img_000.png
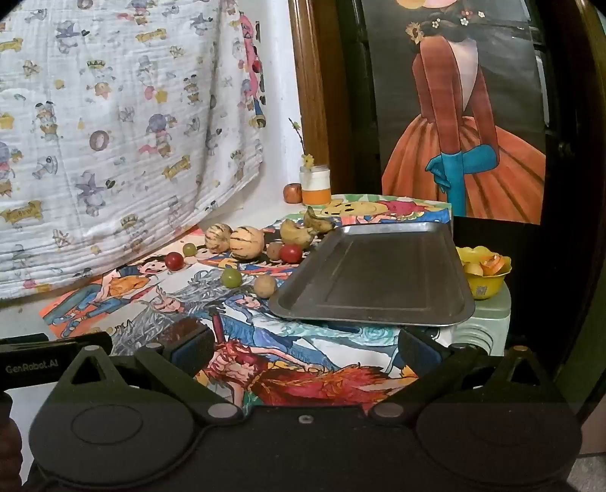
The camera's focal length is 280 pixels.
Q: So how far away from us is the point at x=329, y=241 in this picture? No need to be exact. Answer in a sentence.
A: From where the picture was taken, the point at x=329, y=241 is about 457 mm away.
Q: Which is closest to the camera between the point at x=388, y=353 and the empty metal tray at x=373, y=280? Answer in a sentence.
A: When the point at x=388, y=353 and the empty metal tray at x=373, y=280 are compared by distance to the camera, the closer is the point at x=388, y=353.
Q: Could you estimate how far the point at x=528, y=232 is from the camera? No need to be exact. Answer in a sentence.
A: As far as I can tell, the point at x=528, y=232 is 755 mm from the camera.
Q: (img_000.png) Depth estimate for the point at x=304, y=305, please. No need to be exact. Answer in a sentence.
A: The distance between the lens and the point at x=304, y=305 is 301 mm.
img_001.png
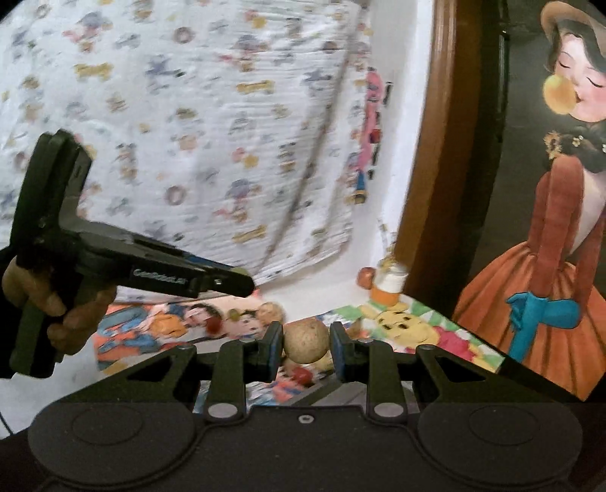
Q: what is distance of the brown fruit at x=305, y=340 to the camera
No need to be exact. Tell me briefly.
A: The brown fruit at x=305, y=340 sits 117 mm from the camera.
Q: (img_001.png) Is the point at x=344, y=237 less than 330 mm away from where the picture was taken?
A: Nope
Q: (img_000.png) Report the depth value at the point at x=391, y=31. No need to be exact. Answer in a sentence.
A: From the lens, the point at x=391, y=31 is about 698 mm away.
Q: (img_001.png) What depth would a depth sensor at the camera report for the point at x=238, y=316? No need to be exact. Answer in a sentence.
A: The point at x=238, y=316 lies at roughly 551 mm from the camera.
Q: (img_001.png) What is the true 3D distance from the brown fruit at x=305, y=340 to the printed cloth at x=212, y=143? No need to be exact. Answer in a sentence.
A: The brown fruit at x=305, y=340 and the printed cloth at x=212, y=143 are 436 mm apart.
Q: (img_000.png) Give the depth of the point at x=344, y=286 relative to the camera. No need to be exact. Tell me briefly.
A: The camera depth at the point at x=344, y=286 is 332 mm.
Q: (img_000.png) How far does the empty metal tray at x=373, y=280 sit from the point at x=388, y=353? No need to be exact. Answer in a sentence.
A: The segment joining the point at x=388, y=353 and the empty metal tray at x=373, y=280 has a length of 133 mm.
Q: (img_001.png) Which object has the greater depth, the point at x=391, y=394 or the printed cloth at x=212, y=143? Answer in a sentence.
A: For the point at x=391, y=394 versus the printed cloth at x=212, y=143, the deeper object is the printed cloth at x=212, y=143.
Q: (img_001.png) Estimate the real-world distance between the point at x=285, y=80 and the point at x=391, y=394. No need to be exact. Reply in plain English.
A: Straight-line distance, the point at x=285, y=80 to the point at x=391, y=394: 561 mm.
